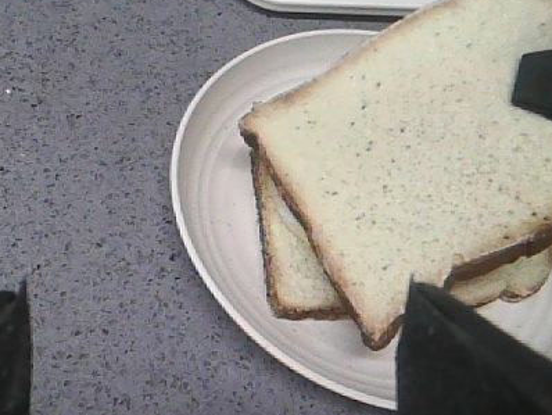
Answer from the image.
Range to the surface at (x=501, y=414)? Reply in plain English.
=> I'd estimate 0.086 metres.
depth from camera for the surface at (x=174, y=354)
Reply in plain English.
=> Roughly 0.277 metres.
From where this photo was taken, how far away is the surface at (x=119, y=308)? Reply in plain English.
=> Looks like 0.282 metres.
At what distance from the camera does the surface at (x=39, y=276) appear? Reply in plain English.
=> 0.282 metres.
What distance is there between the surface at (x=501, y=414) and the surface at (x=119, y=308)? Reply in plain English.
=> That's roughly 0.218 metres.
What is the depth value of the surface at (x=293, y=264)? Reply in plain English.
=> 0.291 metres or so.
Distance between the surface at (x=81, y=410) and the surface at (x=39, y=276) please
Reply in plain English.
=> approx 0.059 metres
